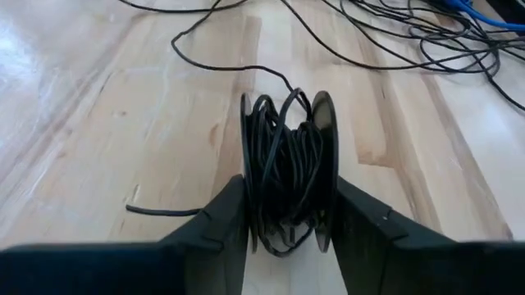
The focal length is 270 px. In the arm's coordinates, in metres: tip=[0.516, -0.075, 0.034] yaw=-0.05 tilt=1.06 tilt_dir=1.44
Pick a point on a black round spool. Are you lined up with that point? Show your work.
Black round spool: pixel (323, 110)
Spot straight below the gripper: (287, 191)
Error right in the picture ~ 0.012 m
Error up in the picture ~ 0.027 m
Picture right, in the arm's axes = (cos(yaw), sin(yaw)) = (cos(-0.05), sin(-0.05)) = (0.999, -0.050)
Picture up, in the arm's axes = (-sin(yaw), cos(yaw)) = (0.050, 0.999)
Move = error right * picture right + error up * picture up = 0.012 * (0.999, -0.050) + 0.027 * (0.050, 0.999) = (0.013, 0.026) m
New position = tip + move = (0.516, -0.075) + (0.013, 0.026) = (0.529, -0.049) m
Length of the move = sqrt(0.013**2 + 0.026**2) = 0.029 m
Lined up (within 0.02 m)? 0.029 >= 0.02, so no
